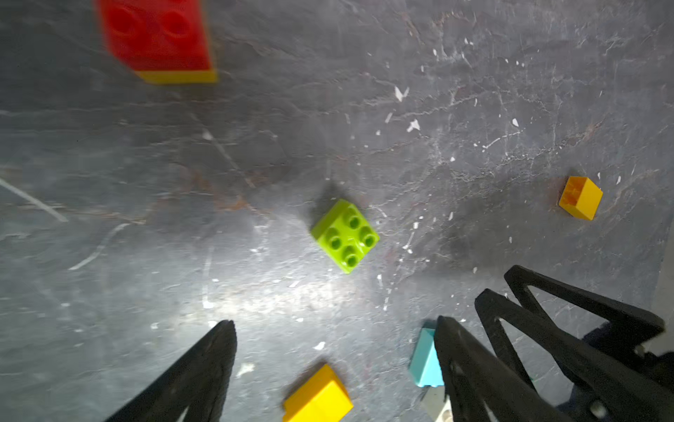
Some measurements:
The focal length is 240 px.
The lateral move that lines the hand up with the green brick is 0.4 cm right.
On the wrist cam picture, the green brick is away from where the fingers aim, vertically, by 0.8 cm up.
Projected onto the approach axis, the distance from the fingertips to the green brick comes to 5.9 cm.
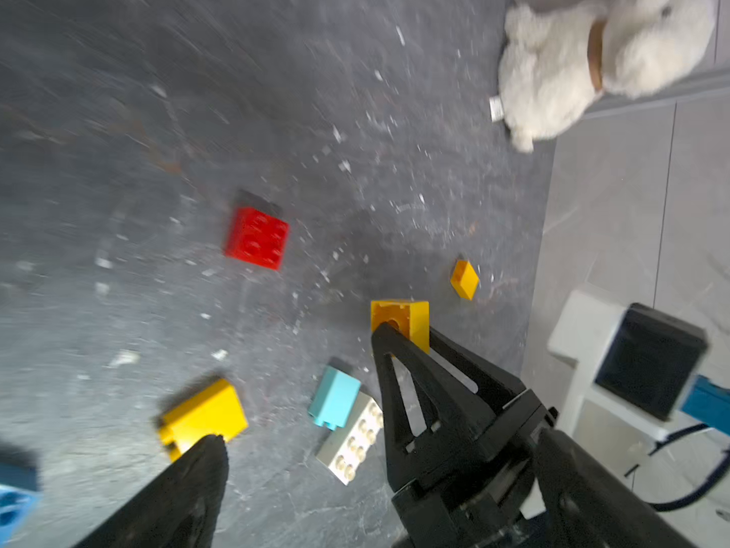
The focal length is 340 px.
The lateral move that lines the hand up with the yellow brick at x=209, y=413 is 10.6 cm left.
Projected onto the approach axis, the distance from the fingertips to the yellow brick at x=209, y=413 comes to 8.5 cm.
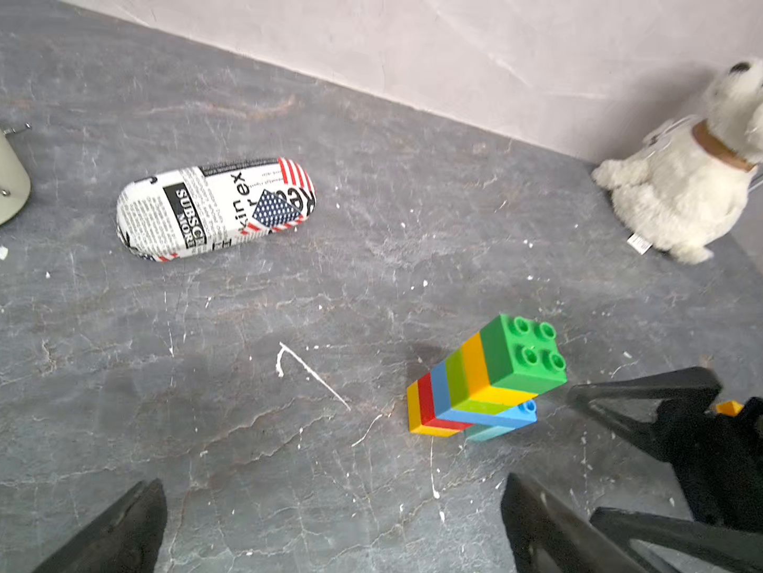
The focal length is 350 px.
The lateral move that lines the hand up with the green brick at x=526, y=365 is 9.5 cm right.
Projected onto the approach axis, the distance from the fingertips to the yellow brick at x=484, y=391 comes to 8.9 cm.
